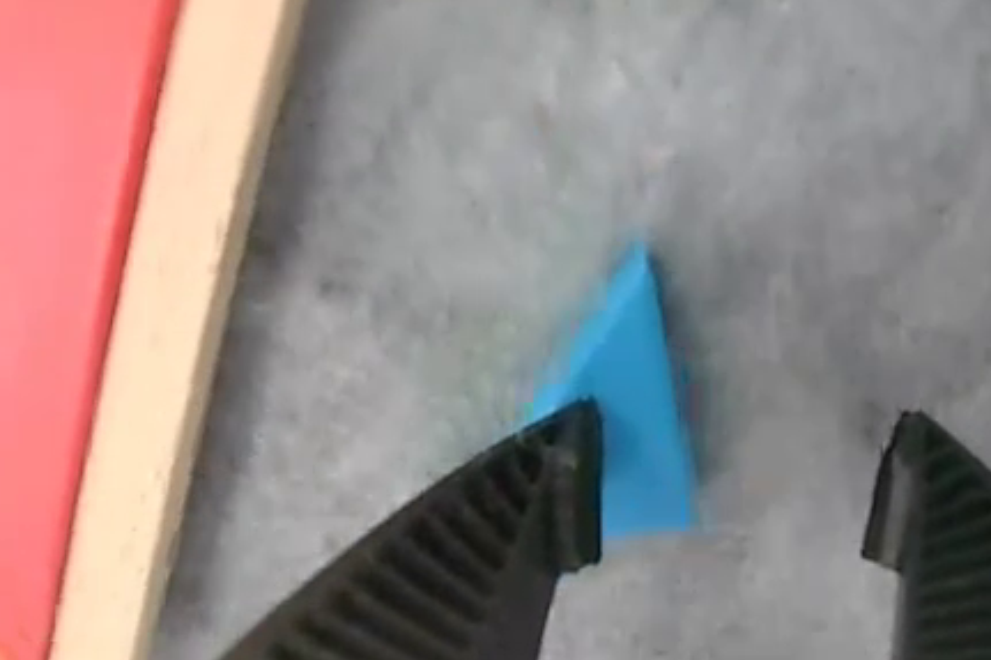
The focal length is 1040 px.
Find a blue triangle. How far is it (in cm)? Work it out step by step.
Pixel: (628, 403)
Edges: (530, 411), (677, 383)
Apparent size = sqrt((677 - 530)^2 + (411 - 383)^2) = 150 px
Actual size: about 1.8 cm
Depth = focal length * actual size / apparent size = 1040 * 1.8 / 150 = 12.5 cm
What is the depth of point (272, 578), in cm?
13.5
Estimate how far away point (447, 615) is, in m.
0.09
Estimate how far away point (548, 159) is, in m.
0.12
